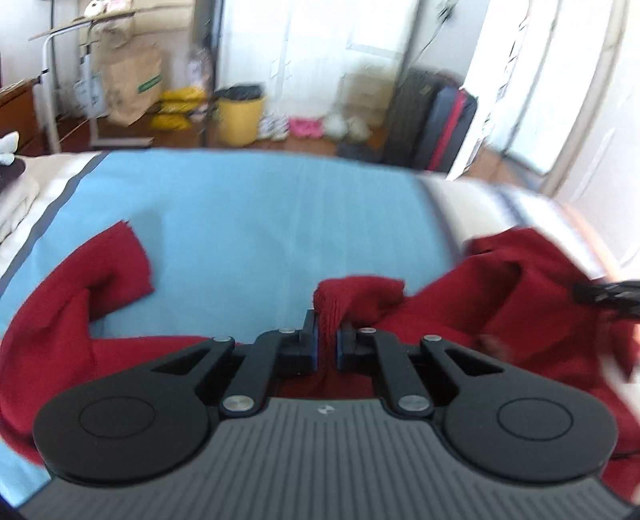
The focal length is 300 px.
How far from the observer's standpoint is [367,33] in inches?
52.98

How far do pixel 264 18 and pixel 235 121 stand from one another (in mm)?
626

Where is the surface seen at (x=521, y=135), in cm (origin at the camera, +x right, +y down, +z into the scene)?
(179.0, -105.7, 216.7)

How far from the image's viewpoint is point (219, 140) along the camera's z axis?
1285 mm

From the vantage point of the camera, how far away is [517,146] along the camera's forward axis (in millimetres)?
2243

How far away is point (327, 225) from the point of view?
0.304m

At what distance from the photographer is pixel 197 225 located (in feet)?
0.904

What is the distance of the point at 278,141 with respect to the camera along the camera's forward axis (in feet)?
4.685

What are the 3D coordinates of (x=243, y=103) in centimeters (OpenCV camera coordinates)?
(-37.4, -63.9, 114.4)

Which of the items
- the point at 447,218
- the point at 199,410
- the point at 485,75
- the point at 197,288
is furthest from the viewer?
the point at 485,75

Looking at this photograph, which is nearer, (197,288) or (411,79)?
(197,288)

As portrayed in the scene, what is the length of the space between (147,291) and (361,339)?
192 millimetres

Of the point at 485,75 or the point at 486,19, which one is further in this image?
the point at 485,75

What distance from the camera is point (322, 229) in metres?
0.299

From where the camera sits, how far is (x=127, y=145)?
44.21 inches

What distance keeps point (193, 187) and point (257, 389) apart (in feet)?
1.026

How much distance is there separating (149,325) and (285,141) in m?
1.401
